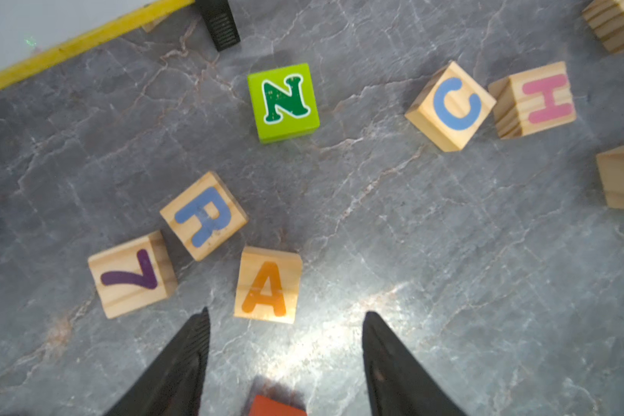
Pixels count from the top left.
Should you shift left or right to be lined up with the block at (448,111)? Right
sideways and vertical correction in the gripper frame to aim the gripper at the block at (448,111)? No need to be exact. Right: 8 centimeters, then up: 6 centimeters
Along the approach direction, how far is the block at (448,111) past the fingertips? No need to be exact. Approx. 7 centimeters
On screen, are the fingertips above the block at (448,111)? No
